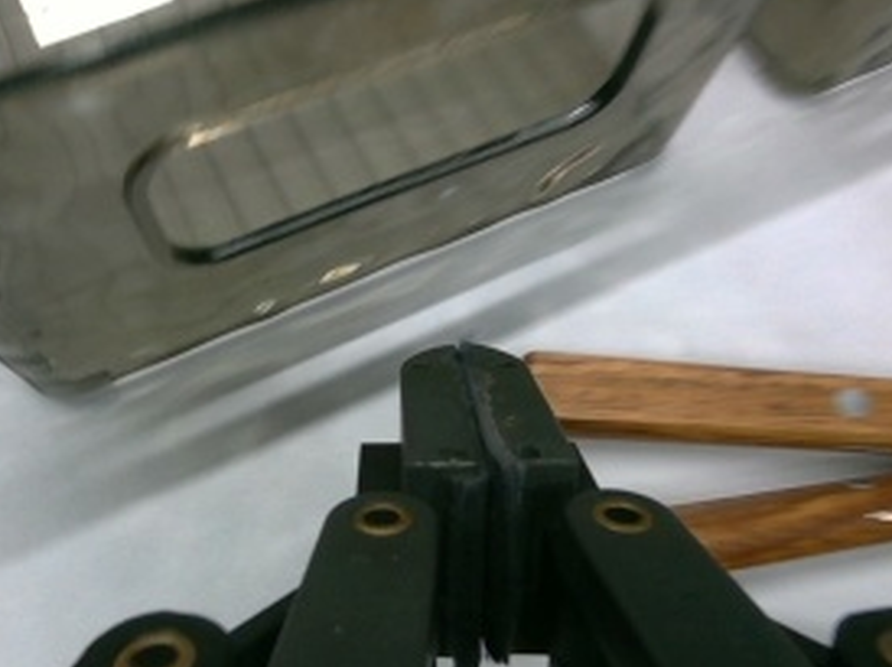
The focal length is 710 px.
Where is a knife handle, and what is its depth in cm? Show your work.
Position in the image: (616, 395)
Edge pixels: (789, 442), (794, 374)
Size in pixels = sqrt((794 - 789)**2 + (442 - 374)**2) = 68 px
Actual size ~ 1.3 cm
Distance = focal length * actual size / size in pixels = 710 * 1.3 / 68 = 13.6 cm
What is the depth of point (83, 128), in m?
0.078
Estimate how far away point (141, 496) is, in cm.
13.2
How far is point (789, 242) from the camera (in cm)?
16.1
